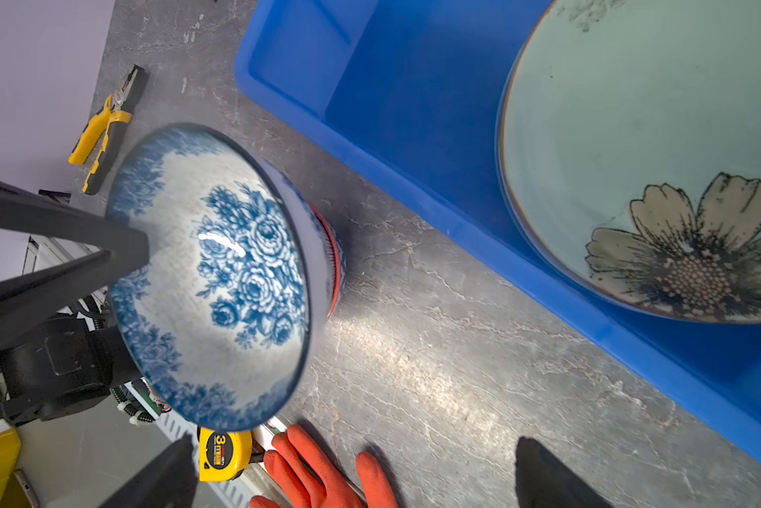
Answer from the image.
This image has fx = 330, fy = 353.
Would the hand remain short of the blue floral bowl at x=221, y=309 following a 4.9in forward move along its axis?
no

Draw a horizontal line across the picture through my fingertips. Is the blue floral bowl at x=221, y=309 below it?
No.

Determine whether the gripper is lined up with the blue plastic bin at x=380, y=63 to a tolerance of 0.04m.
no

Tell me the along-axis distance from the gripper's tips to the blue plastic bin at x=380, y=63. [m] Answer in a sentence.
Along the gripper's pointing direction, the blue plastic bin at x=380, y=63 lies ahead of the fingertips by 0.254m.

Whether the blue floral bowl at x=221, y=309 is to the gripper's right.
no

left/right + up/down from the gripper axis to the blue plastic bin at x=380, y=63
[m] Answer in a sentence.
In the gripper's own frame, pointing the fingers straight at the blue plastic bin at x=380, y=63 calls for a shift of 0.025m to the right and 0.104m up.

